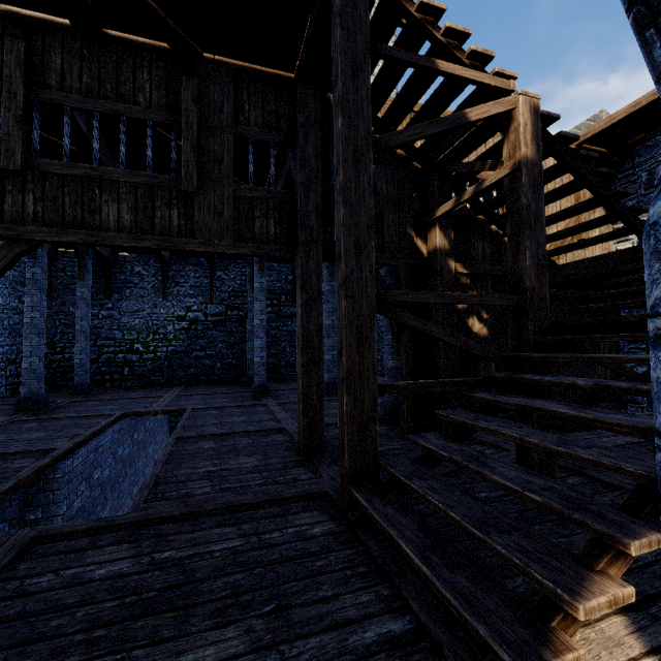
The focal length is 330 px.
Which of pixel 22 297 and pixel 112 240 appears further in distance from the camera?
pixel 22 297

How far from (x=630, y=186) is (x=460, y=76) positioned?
20.1 feet

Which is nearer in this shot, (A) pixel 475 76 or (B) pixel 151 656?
(B) pixel 151 656

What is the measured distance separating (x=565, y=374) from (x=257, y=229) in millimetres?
6685

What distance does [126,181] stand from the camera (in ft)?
14.8

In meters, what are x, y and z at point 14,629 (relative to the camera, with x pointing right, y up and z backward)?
(-1.84, -1.74, -1.93)

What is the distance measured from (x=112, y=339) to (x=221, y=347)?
463cm

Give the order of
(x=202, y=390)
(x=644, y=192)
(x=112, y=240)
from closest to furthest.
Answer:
(x=112, y=240) < (x=644, y=192) < (x=202, y=390)

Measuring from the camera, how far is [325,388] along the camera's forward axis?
11.4 m

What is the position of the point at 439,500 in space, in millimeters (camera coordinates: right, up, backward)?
(777, -1212, -2357)

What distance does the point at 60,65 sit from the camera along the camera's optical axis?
4.36m

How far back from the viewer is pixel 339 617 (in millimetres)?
1981

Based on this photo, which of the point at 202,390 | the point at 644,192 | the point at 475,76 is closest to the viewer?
the point at 475,76

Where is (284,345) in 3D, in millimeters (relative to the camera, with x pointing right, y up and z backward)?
(-2284, -744, -16422)

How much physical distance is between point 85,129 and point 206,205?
3.25 metres

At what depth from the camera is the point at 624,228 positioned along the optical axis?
497 centimetres

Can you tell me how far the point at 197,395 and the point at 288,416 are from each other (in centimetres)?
546

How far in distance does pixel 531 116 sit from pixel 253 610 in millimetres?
5593

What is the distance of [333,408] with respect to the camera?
28.4 ft

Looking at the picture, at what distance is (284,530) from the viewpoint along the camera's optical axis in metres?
2.93

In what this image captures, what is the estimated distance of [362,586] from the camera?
224cm

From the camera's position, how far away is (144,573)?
239 cm
